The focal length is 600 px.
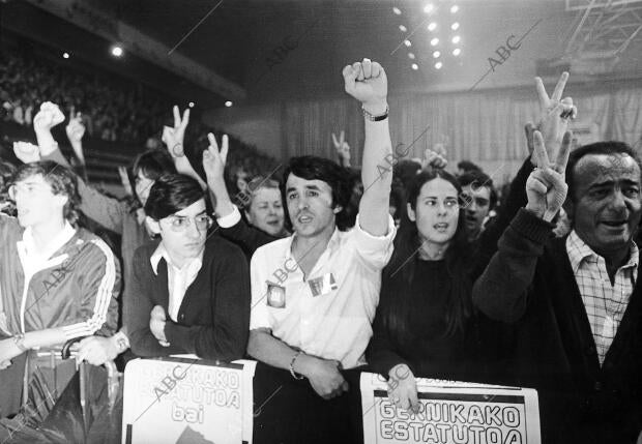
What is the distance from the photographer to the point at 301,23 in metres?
2.16

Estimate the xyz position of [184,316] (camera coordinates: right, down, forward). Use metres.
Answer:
(-0.52, 0.36, 2.28)

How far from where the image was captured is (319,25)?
2131 millimetres

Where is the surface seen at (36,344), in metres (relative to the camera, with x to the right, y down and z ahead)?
(-1.18, 0.51, 2.48)

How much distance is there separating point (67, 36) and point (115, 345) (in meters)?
1.27

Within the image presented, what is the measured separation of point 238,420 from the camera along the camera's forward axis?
7.31 ft

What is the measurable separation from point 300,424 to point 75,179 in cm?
135

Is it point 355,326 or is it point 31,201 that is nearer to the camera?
point 355,326

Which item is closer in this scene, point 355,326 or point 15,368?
point 355,326

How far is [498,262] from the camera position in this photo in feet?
6.16

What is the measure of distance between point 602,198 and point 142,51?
1.77 metres

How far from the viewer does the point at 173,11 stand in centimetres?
232

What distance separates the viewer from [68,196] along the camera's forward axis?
2.49 m

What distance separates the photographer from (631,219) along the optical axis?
6.06ft

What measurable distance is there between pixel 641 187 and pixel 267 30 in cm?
138

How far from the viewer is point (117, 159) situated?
2402mm

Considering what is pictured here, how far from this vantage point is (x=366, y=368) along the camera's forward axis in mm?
2055

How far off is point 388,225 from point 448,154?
0.31m

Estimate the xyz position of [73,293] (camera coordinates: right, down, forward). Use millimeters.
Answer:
(-1028, 296, 2479)

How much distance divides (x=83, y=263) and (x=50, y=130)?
0.57 meters

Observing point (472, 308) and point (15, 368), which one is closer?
point (472, 308)
